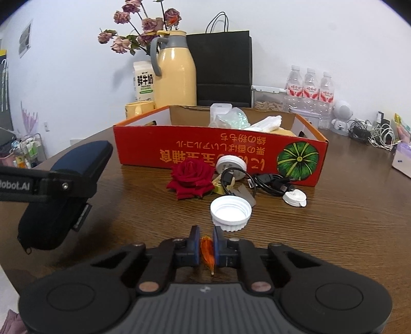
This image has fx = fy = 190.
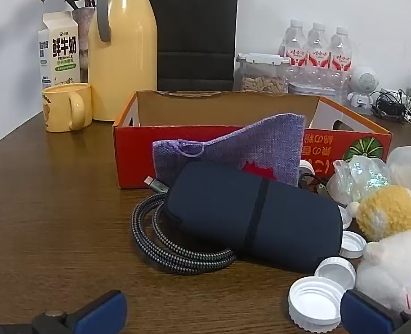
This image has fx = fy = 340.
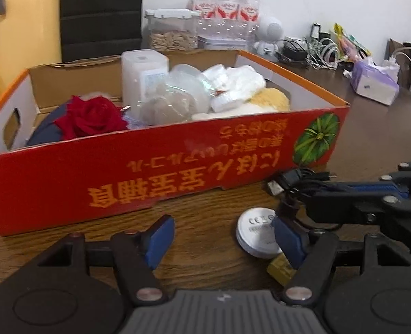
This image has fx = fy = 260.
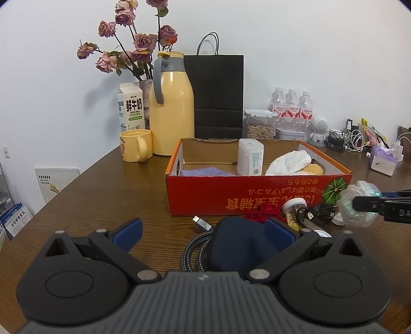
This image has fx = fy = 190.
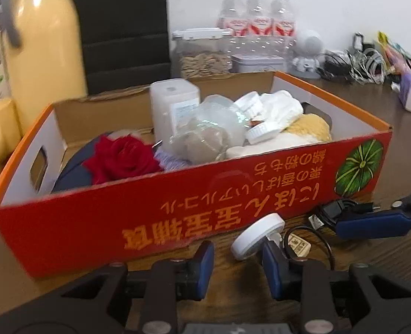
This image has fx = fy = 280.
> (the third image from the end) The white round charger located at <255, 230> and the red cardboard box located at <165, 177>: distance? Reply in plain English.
My estimate is 73 mm.
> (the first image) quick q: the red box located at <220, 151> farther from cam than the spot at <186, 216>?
Yes
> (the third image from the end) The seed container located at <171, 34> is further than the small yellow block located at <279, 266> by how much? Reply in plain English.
Something like 352 mm.
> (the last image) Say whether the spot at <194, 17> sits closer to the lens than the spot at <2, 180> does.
No
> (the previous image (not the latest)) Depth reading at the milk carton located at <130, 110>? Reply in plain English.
596 mm or so.
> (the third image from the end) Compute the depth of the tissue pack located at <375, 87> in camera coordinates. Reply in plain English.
Its depth is about 483 mm.
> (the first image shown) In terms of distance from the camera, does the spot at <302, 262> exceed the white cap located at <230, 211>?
No
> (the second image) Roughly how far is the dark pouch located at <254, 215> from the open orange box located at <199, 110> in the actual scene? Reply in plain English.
My estimate is 355 mm.
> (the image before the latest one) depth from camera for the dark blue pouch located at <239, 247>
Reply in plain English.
Close to 180 mm.
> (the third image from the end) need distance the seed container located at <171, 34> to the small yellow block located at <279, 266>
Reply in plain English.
It comes to 508 mm.
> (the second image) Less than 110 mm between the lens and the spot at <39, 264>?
No
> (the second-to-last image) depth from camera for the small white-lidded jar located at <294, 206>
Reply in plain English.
270 mm.
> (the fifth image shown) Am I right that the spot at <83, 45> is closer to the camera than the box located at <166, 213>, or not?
No
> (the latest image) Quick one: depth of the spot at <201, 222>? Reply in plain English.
Its depth is about 192 mm.
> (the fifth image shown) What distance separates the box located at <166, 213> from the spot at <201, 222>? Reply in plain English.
The distance is about 28 mm.
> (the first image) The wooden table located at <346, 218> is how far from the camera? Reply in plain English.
The wooden table located at <346, 218> sits about 190 mm away.
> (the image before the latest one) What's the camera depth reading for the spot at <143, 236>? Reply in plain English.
It's about 257 mm away.
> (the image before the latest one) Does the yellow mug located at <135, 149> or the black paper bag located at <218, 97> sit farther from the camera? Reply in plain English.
The black paper bag is farther.
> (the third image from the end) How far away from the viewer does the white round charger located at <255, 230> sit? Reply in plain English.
170 mm.
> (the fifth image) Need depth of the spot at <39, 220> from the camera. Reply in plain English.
Approximately 150 mm.
